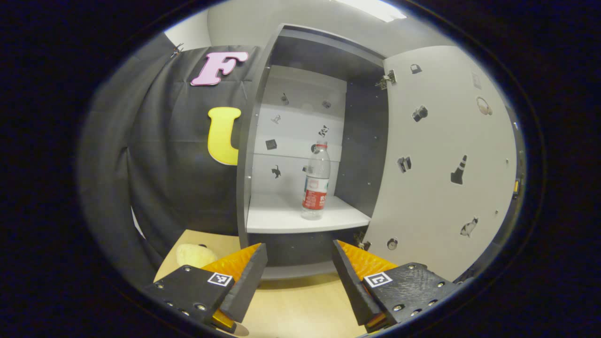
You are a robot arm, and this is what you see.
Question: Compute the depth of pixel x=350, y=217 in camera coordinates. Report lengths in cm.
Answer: 42.4

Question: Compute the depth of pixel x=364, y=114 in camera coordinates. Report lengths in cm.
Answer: 47.8

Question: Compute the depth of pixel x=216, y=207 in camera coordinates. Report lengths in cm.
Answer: 65.1

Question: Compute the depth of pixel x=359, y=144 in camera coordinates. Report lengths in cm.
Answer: 51.0

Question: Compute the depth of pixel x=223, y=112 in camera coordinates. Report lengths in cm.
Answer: 62.0

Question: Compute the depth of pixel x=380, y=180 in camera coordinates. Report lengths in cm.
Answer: 39.3

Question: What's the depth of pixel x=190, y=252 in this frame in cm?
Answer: 35.3

